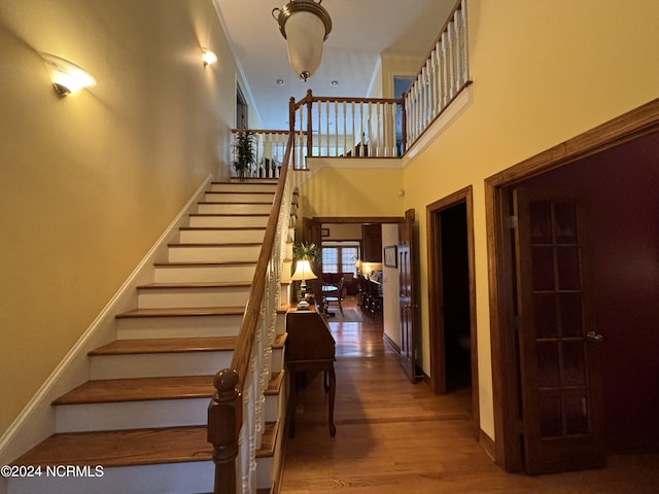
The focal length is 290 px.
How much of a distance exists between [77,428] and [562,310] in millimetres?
3115

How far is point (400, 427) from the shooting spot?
2604 millimetres

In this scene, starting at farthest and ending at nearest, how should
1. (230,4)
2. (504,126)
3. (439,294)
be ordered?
(230,4) > (439,294) > (504,126)

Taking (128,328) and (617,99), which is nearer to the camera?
(617,99)

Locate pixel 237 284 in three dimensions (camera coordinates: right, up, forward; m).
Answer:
(-0.77, -0.31, 2.41)

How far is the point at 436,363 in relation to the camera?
3.25 metres

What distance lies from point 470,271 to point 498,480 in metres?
1.46

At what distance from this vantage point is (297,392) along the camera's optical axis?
3.15 m

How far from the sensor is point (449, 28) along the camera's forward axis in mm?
2643

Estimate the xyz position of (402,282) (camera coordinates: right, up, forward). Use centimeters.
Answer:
(99, -48, 396)

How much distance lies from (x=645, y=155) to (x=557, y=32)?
5.04 ft

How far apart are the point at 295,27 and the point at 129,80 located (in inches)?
63.1

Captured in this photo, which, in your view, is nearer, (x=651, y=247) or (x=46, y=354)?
(x=46, y=354)

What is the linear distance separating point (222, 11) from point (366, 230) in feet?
22.9

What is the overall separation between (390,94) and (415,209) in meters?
2.88

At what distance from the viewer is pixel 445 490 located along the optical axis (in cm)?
190

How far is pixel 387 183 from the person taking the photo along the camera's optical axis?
4191 millimetres

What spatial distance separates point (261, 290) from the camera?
53.9 inches

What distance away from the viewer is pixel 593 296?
211 centimetres

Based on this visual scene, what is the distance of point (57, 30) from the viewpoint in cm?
162

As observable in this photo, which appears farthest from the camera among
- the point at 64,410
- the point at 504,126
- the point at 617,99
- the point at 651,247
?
the point at 651,247

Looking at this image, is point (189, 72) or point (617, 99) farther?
point (189, 72)

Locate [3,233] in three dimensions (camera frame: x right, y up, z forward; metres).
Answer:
(-1.47, 0.06, 1.31)
